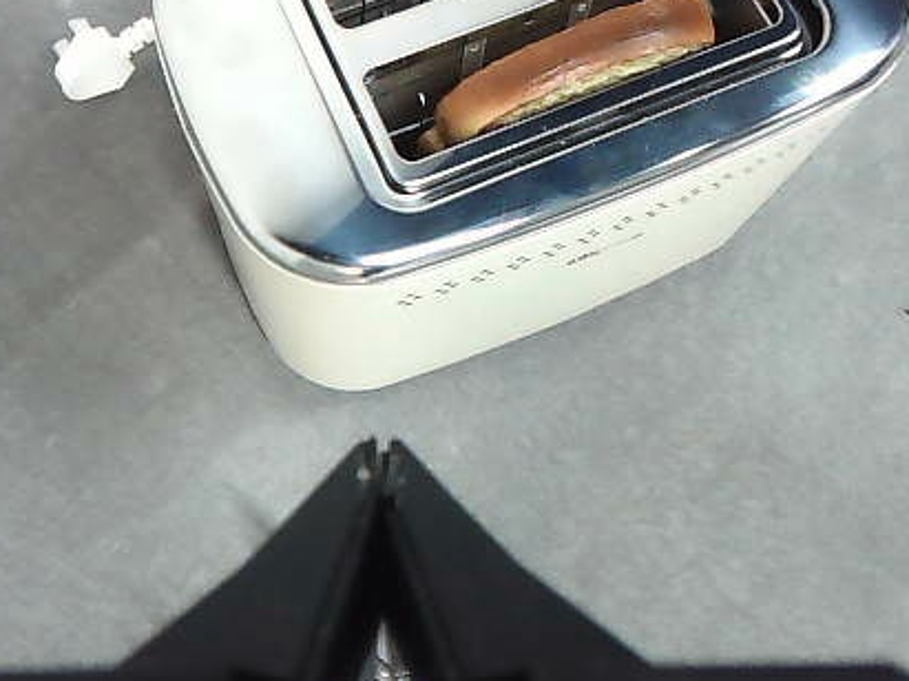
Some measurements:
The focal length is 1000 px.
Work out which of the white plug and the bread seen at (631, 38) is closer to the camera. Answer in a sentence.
The bread is nearer the lens.
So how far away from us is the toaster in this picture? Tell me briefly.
Roughly 31.9 cm.
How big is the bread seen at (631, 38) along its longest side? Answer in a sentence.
That's around 10.2 cm.
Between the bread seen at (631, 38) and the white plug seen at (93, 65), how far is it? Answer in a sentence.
It comes to 29.9 cm.
